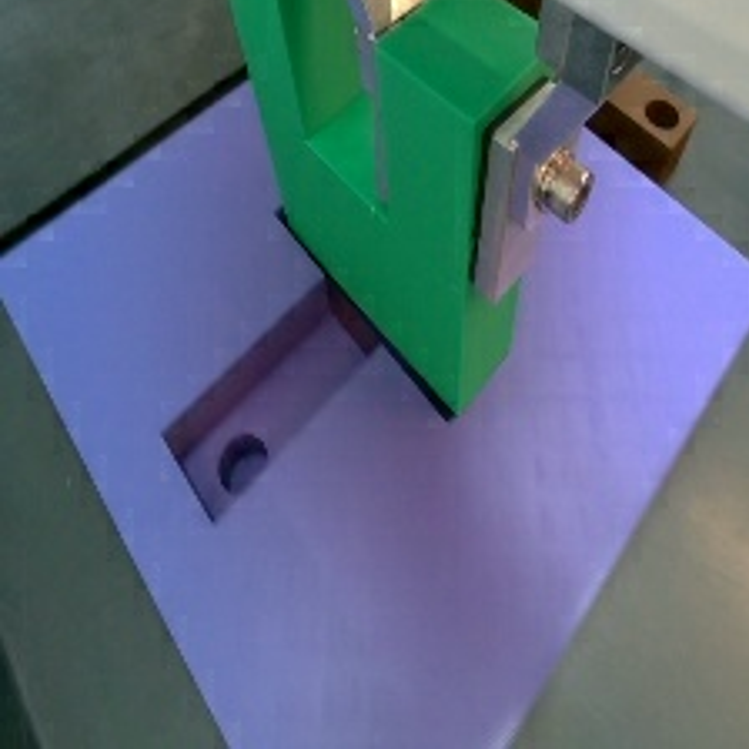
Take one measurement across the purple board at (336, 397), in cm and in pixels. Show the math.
True span ≈ 24.3 cm
Opposite edges: (45, 229), (612, 557)
Apparent span = √((612 − 45)² + (557 − 229)²) = 655 px
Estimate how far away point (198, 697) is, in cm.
19.6
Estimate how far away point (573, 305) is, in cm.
20.8
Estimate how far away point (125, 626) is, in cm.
20.6
